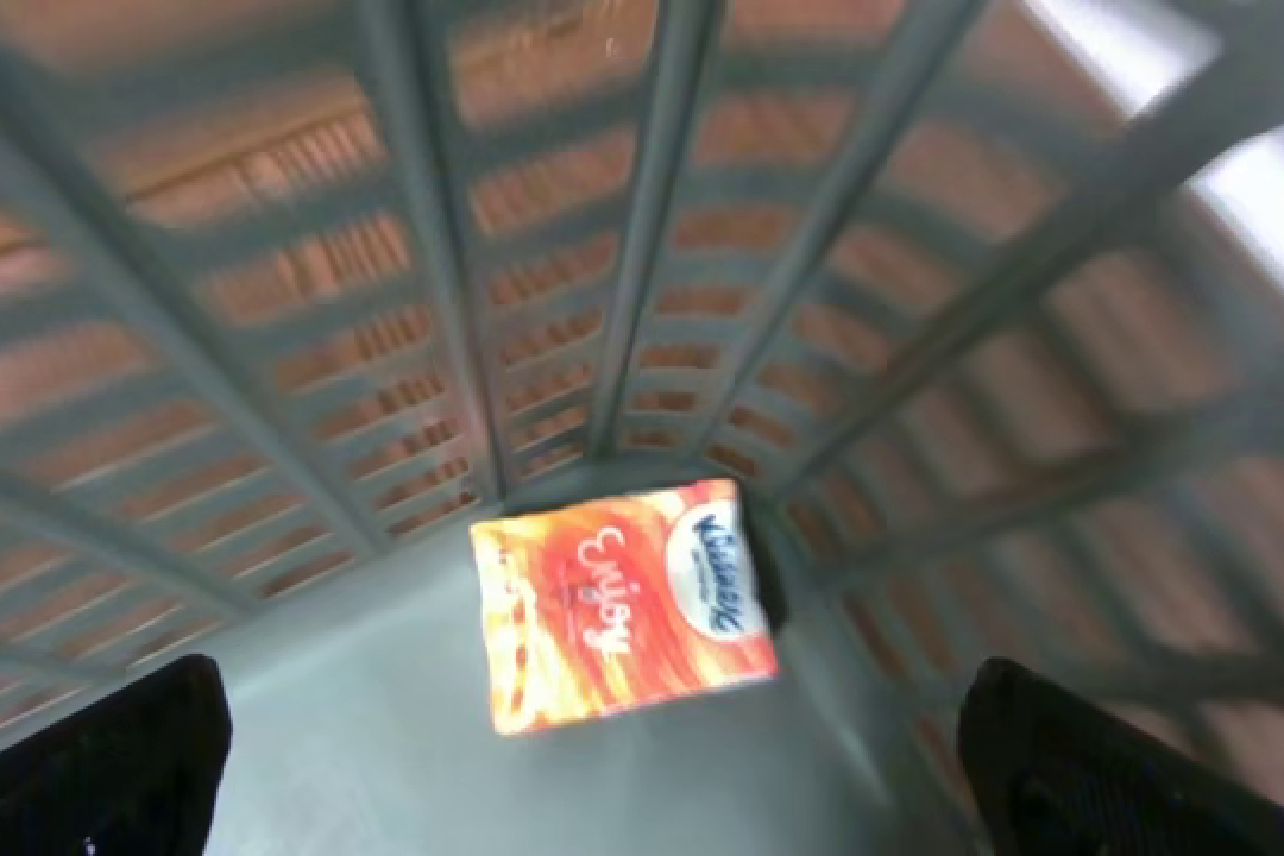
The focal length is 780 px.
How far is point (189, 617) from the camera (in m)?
0.187
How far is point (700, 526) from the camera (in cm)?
21.3
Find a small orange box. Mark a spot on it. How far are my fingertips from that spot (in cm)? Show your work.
Where the fingertips would meet: at (580, 702), depth ≈ 9.5 cm
Small orange box: at (621, 614), depth ≈ 20.2 cm
Forward = object depth - fingertip depth = 20.2 - 9.5 = 10.7 cm
Right of the fingertips ≈ 1.0 cm
Down from the fingertips ≈ 1.5 cm
Distance = √(forward² + right² + down²) = √(10.7² + 1.0² + 1.5²) = 10.9 cm
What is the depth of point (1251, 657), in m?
0.117
